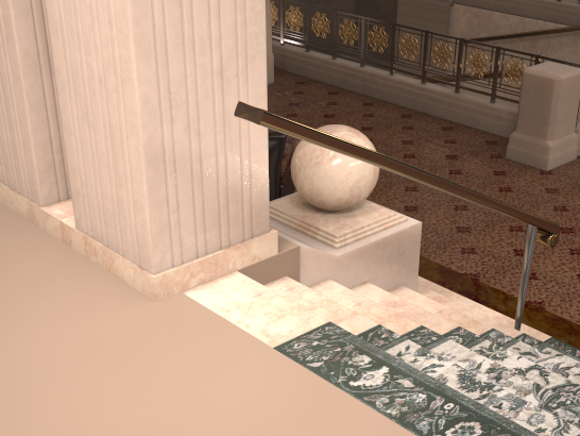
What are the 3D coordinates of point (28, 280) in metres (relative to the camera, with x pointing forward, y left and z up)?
(4.48, 1.26, -0.30)

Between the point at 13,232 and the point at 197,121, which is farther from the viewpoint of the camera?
the point at 13,232

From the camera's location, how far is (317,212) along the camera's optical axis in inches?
215

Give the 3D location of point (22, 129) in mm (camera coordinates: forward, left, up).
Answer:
(4857, 1369, 449)

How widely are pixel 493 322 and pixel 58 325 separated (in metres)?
2.56

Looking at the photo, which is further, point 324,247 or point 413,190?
point 413,190

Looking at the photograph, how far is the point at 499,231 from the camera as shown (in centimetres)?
724

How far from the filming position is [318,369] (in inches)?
148

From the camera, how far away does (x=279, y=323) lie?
4.09m

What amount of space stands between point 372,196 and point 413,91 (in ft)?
7.82

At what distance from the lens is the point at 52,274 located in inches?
178

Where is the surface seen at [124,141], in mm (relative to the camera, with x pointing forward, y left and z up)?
(4094, 713, 323)

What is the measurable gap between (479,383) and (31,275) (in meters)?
2.19

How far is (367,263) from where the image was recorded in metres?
5.22

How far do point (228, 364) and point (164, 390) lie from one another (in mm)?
310

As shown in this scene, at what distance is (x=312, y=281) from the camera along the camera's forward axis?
4.96m

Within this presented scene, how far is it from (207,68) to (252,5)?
1.11ft

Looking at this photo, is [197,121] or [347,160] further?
[347,160]

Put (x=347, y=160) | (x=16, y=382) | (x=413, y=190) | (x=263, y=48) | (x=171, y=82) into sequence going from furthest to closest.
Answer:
(x=413, y=190) > (x=347, y=160) > (x=263, y=48) > (x=171, y=82) > (x=16, y=382)

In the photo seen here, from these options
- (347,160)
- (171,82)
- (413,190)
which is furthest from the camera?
(413,190)

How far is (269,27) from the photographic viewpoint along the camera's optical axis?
10.6 m

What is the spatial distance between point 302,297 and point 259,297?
0.35 m

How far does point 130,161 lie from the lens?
4125 millimetres
